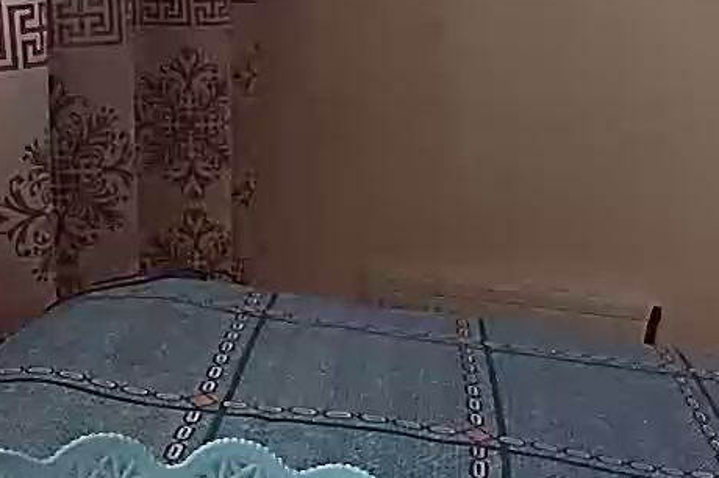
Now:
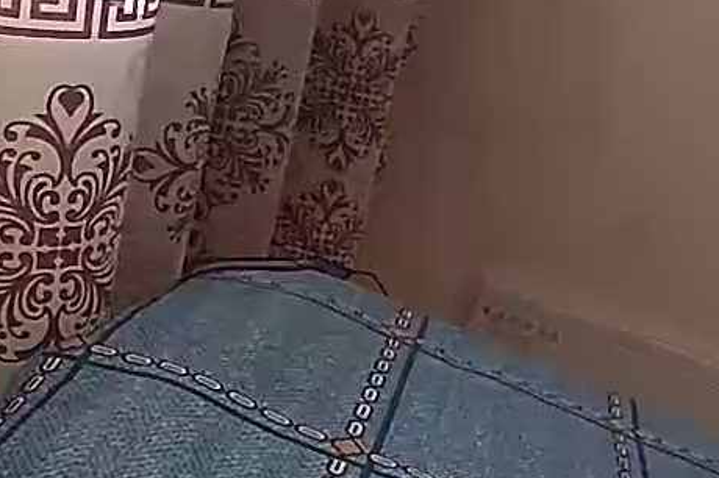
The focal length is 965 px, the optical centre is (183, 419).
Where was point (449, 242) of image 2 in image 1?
[332, 250]
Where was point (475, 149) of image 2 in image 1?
[335, 156]
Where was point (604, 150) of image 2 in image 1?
[454, 127]
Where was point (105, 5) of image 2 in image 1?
out of view
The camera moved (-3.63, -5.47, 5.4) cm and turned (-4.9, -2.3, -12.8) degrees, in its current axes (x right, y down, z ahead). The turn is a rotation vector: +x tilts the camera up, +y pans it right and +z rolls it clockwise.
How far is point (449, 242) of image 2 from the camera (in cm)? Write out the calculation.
Match in image 1: (332, 250)
Lens distortion: too large to triangulate
Depth ≈ 125.4 cm
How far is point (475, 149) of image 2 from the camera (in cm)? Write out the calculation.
Match in image 1: (335, 156)
Lens distortion: too large to triangulate
Depth ≈ 117.9 cm
